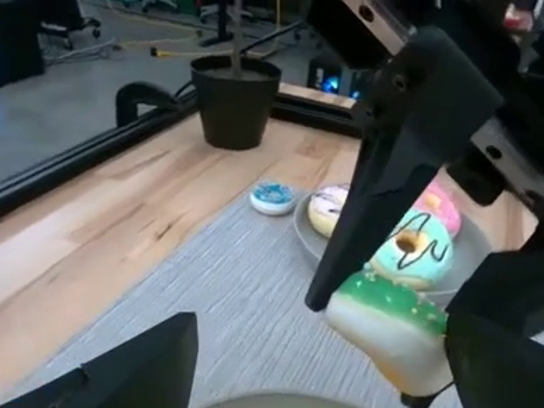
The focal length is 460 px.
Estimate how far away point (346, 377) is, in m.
0.32
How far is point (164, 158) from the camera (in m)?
0.58
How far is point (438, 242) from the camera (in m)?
0.40
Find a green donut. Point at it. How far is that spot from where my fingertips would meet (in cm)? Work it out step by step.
Where the fingertips would meet: at (326, 335), depth: about 11.0 cm
Green donut: at (395, 310), depth: about 11.5 cm
Forward = object depth - fingertip depth = 11.5 - 11.0 = 0.5 cm
Right of the fingertips: about 1.8 cm
Down from the fingertips: about -0.5 cm
Total distance = sqrt(forward^2 + right^2 + down^2) = sqrt(0.5^2 + 1.8^2 + (-0.5)^2) = 1.9 cm
